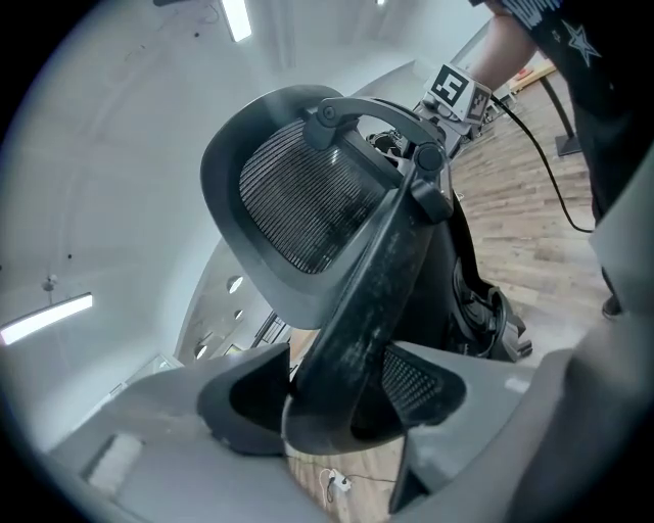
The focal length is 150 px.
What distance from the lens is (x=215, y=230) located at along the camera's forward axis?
1.682 metres

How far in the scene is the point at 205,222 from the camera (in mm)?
1653
